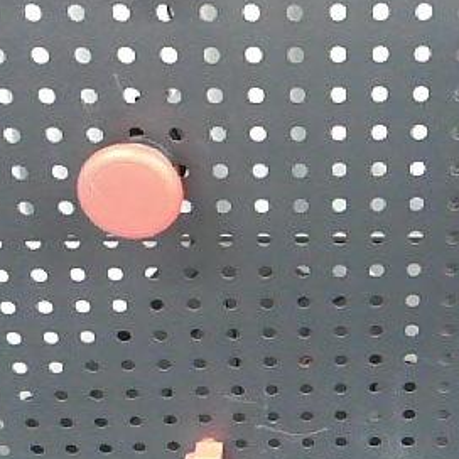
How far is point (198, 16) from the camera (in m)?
0.30
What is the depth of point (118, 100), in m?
0.32
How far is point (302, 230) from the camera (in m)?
0.34
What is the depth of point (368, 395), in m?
0.38
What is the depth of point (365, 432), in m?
0.39
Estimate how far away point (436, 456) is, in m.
0.40
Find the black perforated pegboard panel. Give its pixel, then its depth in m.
(216, 223), 0.342 m
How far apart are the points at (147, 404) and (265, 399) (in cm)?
5.4
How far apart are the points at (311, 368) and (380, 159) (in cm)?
10.6
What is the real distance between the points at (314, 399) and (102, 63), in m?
0.18
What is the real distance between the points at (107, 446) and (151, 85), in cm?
18.0
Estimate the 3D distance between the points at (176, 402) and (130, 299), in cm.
5.8
